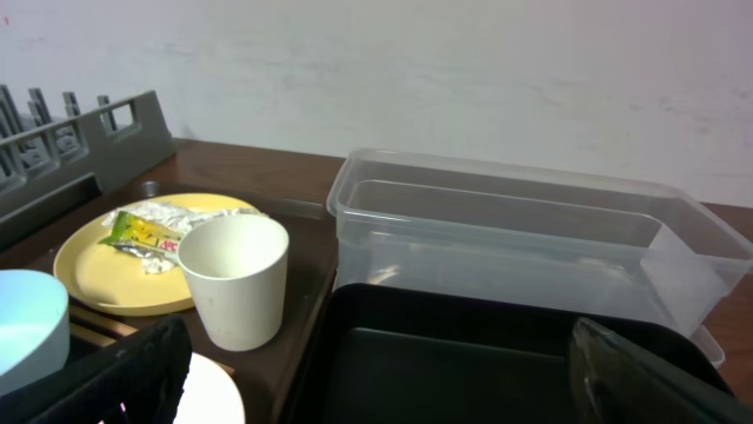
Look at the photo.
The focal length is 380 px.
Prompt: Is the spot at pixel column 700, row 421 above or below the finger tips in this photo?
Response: below

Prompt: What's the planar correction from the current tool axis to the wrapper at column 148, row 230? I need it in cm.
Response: left 22.2 and down 10.1

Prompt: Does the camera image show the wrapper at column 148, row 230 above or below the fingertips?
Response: above

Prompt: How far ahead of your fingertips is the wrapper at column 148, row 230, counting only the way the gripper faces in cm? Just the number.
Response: 25.7

